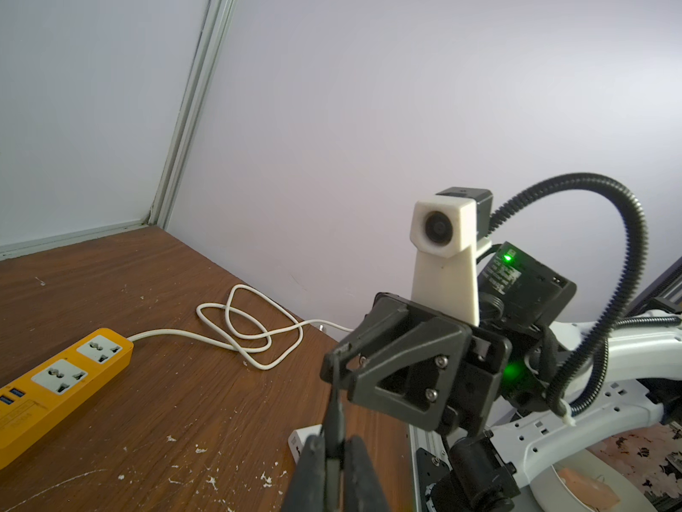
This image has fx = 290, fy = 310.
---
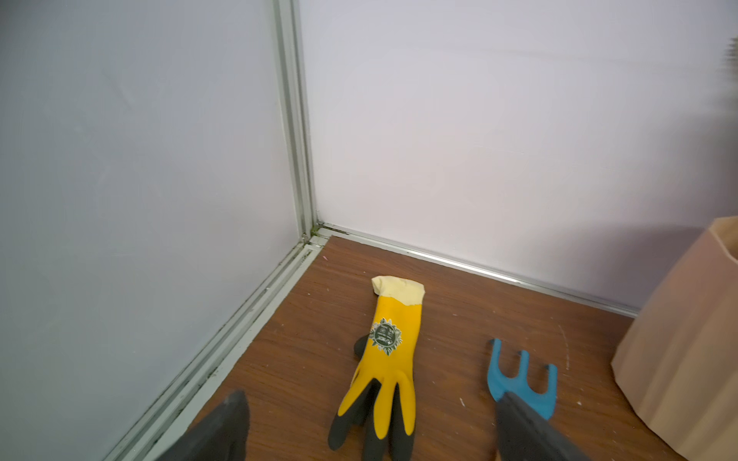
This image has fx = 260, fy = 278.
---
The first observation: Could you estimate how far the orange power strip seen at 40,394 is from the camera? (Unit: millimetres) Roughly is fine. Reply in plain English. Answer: I'd say 263 mm.
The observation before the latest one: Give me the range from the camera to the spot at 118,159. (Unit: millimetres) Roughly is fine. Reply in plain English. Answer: Somewhere near 542 mm.
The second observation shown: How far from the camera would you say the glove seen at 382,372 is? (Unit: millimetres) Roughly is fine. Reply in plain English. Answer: The depth is 282 mm.
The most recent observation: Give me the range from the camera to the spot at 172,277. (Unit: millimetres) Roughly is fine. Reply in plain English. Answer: About 280 mm.
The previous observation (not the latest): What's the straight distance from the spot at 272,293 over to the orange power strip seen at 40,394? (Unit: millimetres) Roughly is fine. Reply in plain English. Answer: I'd say 461 mm.
